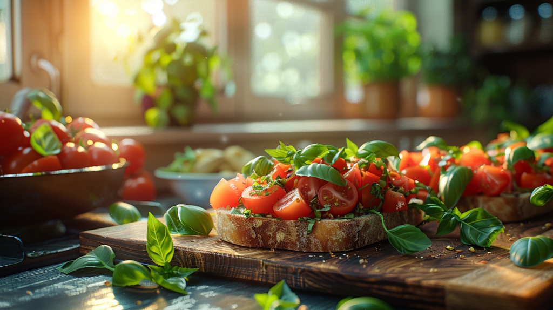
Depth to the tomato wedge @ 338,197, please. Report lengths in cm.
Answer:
From the lens, the tomato wedge @ 338,197 is about 46.8 cm away.
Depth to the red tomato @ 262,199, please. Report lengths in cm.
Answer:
From the lens, the red tomato @ 262,199 is about 47.5 cm away.
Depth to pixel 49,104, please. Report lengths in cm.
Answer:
From the lens, pixel 49,104 is about 57.4 cm away.
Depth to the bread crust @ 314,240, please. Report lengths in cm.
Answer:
From the lens, the bread crust @ 314,240 is about 46.1 cm away.
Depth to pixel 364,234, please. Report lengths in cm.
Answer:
From the lens, pixel 364,234 is about 47.1 cm away.
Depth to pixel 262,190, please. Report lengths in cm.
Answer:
From the lens, pixel 262,190 is about 47.8 cm away.
